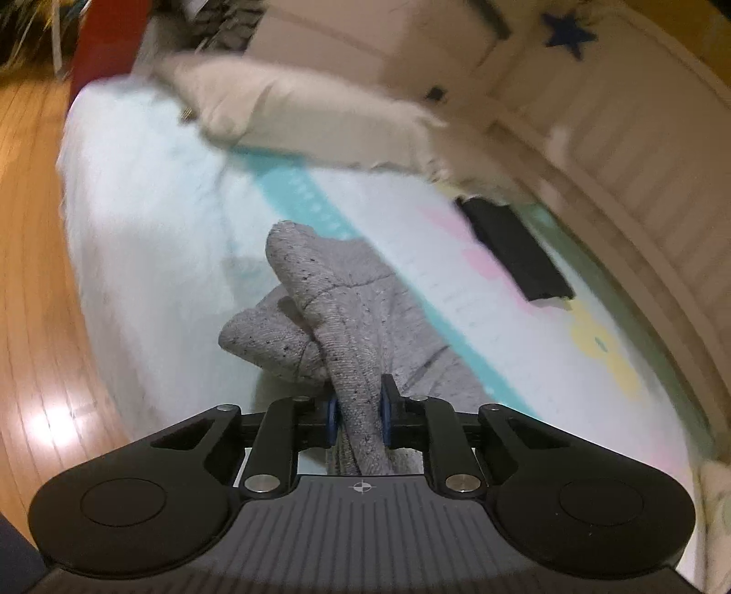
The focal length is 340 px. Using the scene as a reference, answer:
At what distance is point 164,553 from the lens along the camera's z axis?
0.122ft

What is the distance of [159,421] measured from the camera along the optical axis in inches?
6.71

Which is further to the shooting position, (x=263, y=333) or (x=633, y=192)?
(x=633, y=192)

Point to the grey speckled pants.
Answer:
(338, 311)

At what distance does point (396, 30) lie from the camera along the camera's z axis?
77.7 centimetres

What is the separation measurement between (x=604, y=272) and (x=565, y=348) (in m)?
0.826

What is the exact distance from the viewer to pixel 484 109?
4.081 ft

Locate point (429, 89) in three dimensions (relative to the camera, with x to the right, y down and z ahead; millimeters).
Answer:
(265, -777, 1045)

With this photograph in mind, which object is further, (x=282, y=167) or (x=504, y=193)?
(x=504, y=193)

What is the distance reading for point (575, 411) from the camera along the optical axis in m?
0.379

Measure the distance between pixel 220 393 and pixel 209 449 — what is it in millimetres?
145

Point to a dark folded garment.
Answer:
(516, 246)

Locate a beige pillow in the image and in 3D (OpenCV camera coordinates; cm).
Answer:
(297,114), at (-8.1, -25.8, 41.1)

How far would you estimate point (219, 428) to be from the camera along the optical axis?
80mm

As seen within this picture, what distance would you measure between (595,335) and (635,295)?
2.045ft

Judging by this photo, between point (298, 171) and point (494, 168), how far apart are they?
30.24 inches

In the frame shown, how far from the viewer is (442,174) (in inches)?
30.32

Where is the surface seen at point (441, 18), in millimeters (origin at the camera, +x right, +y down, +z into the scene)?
(280, -943, 810)

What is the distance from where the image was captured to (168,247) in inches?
9.79

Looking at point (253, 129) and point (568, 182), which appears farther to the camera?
point (568, 182)

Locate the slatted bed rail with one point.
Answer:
(640, 205)
